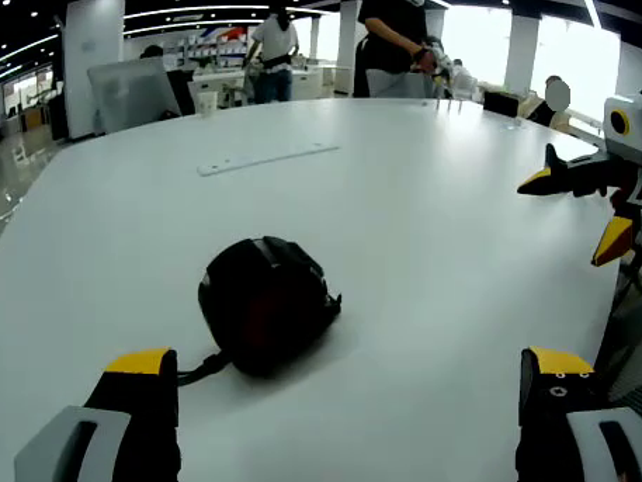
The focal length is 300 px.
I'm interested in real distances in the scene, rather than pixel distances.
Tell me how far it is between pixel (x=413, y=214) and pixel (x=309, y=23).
roughly 7.244m

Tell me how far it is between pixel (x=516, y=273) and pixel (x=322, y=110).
roughly 0.899m

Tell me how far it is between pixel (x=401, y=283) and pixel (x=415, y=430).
roughly 0.150m

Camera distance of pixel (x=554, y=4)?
roughly 2.670m

